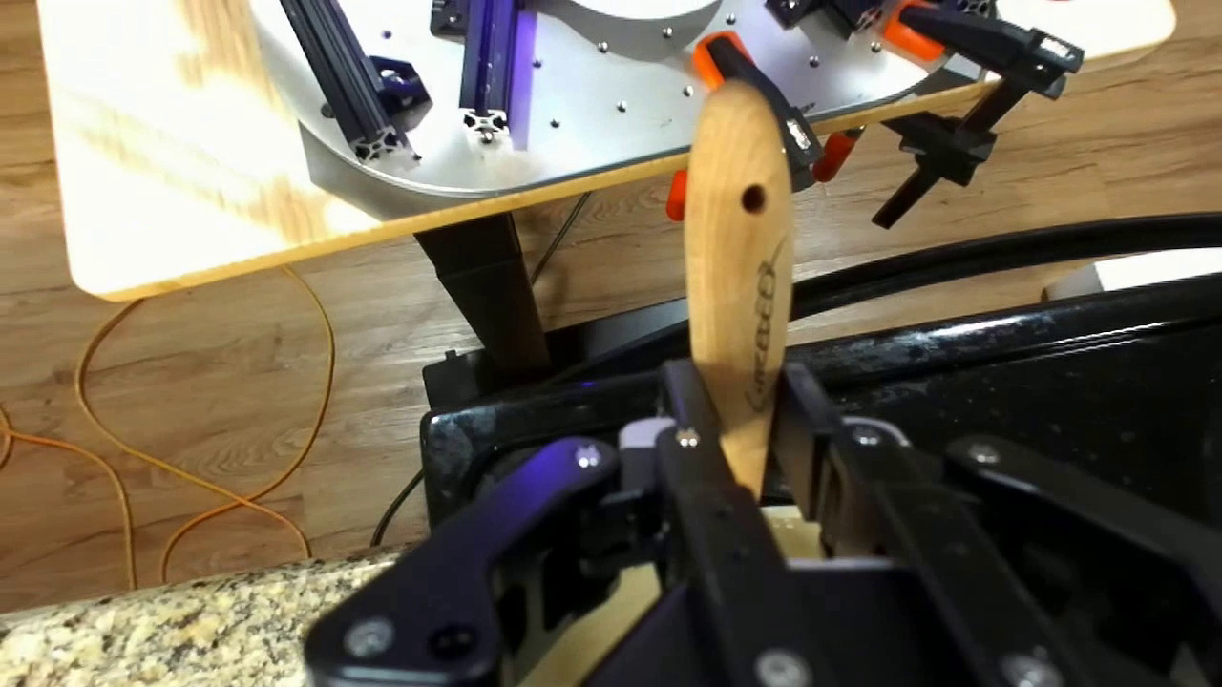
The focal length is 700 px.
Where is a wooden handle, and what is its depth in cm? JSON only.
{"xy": [740, 206], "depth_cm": 14.0}
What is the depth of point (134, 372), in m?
1.264
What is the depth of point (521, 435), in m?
0.342
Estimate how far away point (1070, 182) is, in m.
1.414
